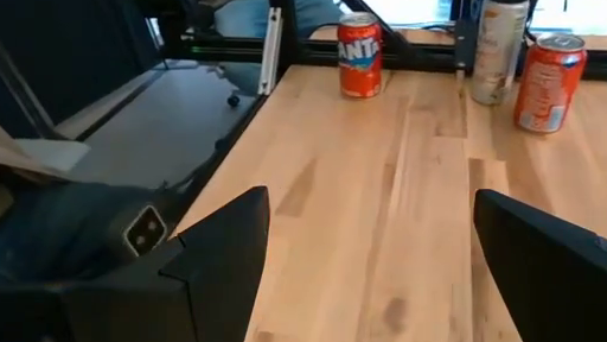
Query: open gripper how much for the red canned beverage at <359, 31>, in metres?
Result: 0.061m.
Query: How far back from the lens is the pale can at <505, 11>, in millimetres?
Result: 495mm.
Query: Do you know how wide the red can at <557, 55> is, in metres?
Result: 0.064m.
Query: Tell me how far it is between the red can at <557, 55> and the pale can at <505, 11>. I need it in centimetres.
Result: 9.2cm.
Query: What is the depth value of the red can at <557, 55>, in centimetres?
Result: 44.7cm.
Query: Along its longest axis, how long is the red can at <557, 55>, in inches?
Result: 5.0in.
